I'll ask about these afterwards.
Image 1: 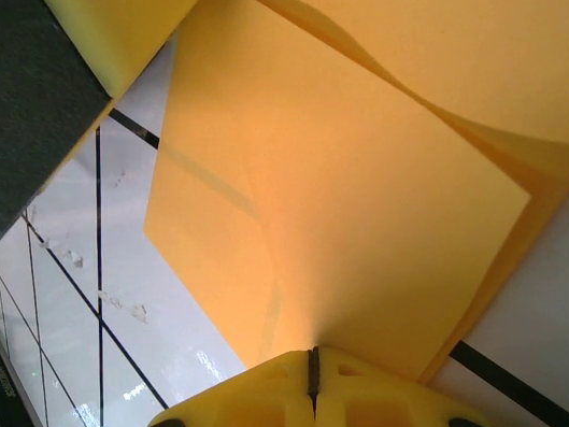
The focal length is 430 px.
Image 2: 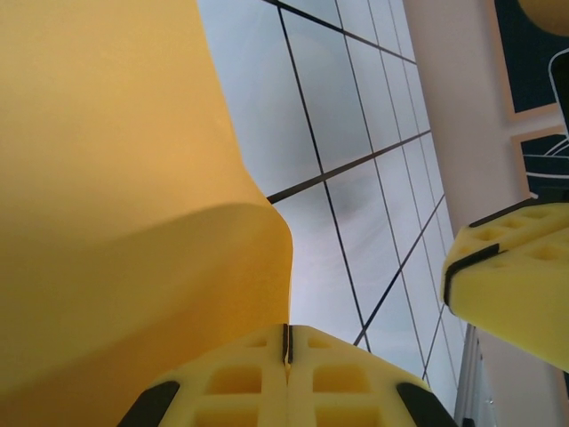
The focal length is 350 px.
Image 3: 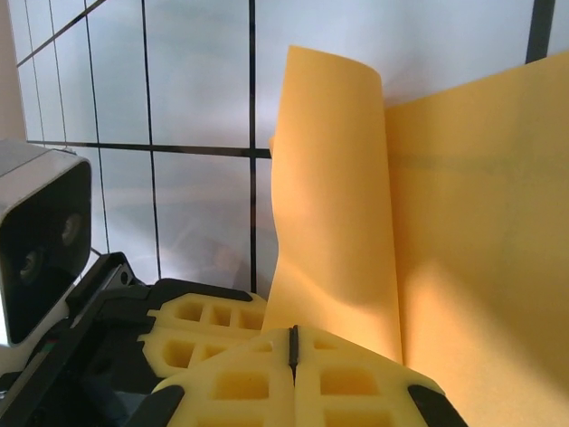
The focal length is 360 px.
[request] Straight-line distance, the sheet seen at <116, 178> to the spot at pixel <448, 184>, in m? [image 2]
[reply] ~0.549 metres
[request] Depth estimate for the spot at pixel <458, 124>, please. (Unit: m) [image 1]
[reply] Somewhere near 0.062 metres.
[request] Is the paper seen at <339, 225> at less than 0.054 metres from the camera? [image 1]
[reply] no
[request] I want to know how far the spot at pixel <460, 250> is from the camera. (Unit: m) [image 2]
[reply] Roughly 0.129 metres.
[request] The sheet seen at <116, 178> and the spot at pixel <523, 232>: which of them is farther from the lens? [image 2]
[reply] The more distant is the spot at pixel <523, 232>.
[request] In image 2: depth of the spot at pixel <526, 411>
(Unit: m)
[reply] Somewhere near 0.601 metres.
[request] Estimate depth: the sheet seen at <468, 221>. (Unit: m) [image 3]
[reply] Somewhere near 0.094 metres.
